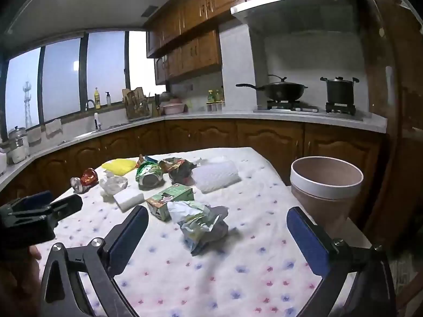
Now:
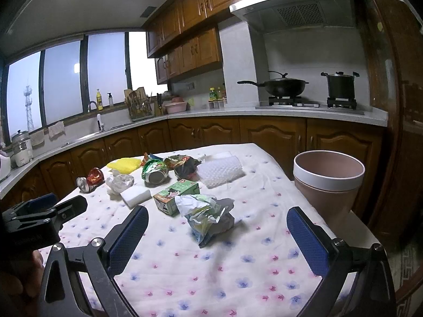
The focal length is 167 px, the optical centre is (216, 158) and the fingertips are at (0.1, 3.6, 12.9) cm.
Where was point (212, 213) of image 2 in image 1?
[205, 221]
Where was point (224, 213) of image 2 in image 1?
[218, 221]
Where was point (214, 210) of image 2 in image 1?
[208, 218]
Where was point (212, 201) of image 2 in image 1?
[206, 209]
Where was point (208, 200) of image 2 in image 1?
[201, 208]
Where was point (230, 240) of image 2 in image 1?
[223, 249]
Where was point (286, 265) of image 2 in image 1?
[281, 276]
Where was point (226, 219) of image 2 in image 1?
[220, 227]
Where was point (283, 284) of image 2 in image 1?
[277, 296]
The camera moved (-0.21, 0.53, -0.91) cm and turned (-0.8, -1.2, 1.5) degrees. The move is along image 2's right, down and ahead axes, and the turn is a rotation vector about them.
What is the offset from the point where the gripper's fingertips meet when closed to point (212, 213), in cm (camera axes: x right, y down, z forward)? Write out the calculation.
Same point in image 1: (205, 221)
Lens distortion: small
Without the rotation = (205, 221) rotated by (0.8, 1.2, -1.5) degrees = (210, 219)
Shift in y = 219 − 213 = 6 px, too small to triangulate
Depth ≈ 21.0 cm
Right of the camera ≈ -0.5 cm
Down from the camera ≈ 7.2 cm
From the fingertips = (right, down, depth) − fingertips = (-0.5, 7.2, 21.0) − (0.1, 3.6, 12.9) = (-0.6, 3.6, 8.1) cm
Is that point where the fingertips would close? no
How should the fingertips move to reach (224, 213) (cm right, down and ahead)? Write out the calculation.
Same point in image 1: (218, 221)
Lens distortion: small
Without the rotation = (218, 221) rotated by (0.8, 1.2, -1.5) degrees = (223, 218)
Shift in y = 218 − 213 = 5 px, too small to triangulate
Depth ≈ 22.0 cm
Right of the camera ≈ 1.2 cm
Down from the camera ≈ 7.6 cm
From the fingertips = (right, down, depth) − fingertips = (1.2, 7.6, 22.0) − (0.1, 3.6, 12.9) = (1.1, 4.0, 9.1) cm
Is that point where the fingertips would close? no
